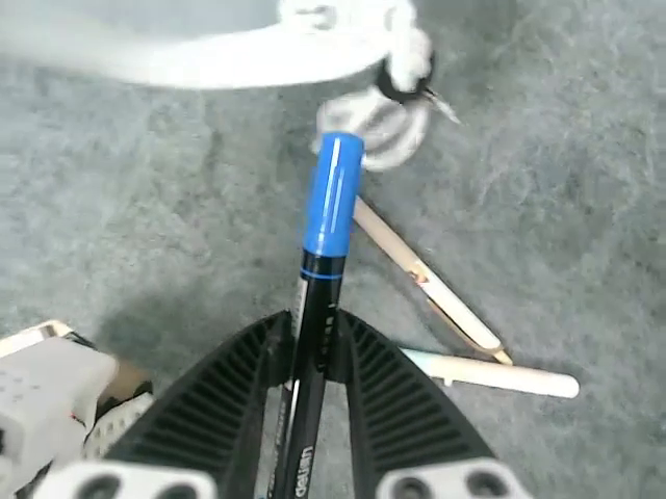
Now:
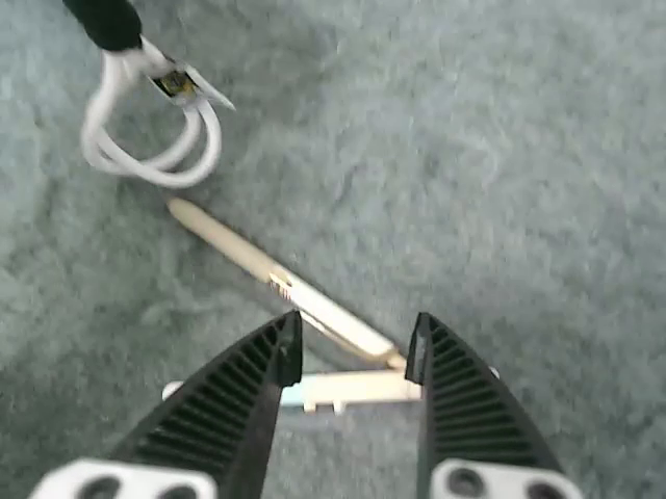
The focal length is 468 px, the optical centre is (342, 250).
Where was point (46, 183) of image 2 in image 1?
[210, 135]
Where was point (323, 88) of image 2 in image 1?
[489, 80]
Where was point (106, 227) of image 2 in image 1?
[266, 189]
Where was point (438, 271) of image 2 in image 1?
[551, 285]
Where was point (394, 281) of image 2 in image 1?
[512, 285]
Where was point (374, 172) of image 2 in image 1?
[517, 183]
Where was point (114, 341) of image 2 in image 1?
[271, 290]
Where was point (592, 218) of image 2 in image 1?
out of view
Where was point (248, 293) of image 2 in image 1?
[385, 272]
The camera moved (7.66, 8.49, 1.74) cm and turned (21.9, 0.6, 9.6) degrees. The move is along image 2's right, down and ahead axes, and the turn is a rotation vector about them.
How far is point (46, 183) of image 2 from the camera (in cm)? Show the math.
Same point in image 1: (210, 135)
Lens distortion: small
Without the rotation = (210, 135) rotated by (-21.9, -0.6, -9.6) degrees = (204, 340)
Shift in x = 204 - 46 = 158 px
Pixels from centre = 204 - 342 = -138 px
Depth = (focal length × move right - pixels from centre × move ahead) / shift = (468 × 7.66 - (-138) × 1.74) / 158 = (3584.88 - (-240.12)) / 158 = 3825 / 158 = 24.2 cm
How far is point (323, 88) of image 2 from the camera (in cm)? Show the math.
Same point in image 1: (489, 80)
Lens distortion: small
Without the rotation = (489, 80) rotated by (-21.9, -0.6, -9.6) degrees = (460, 245)
Shift in y = 245 - 88 = 157 px
Pixels from centre = 245 - 250 = -5 px
Depth = (focal length × move down - pixels from centre × move ahead) / shift = (468 × 8.49 - (-5) × 1.74) / 157 = (3973.32 - (-8.7)) / 157 = 3982.02 / 157 = 25.4 cm
